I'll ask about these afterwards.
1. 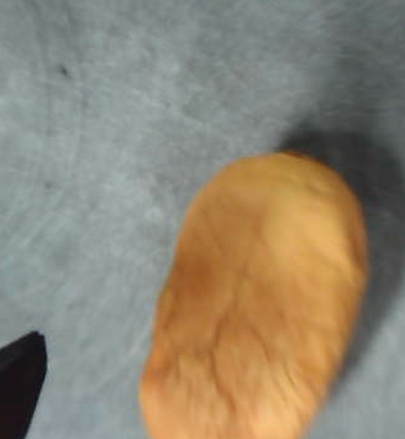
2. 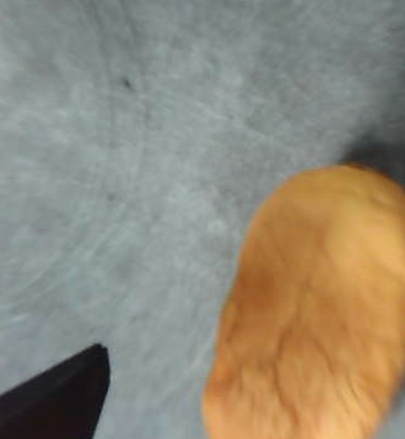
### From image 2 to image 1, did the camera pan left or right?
Right.

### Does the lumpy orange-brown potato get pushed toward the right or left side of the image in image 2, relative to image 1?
Right.

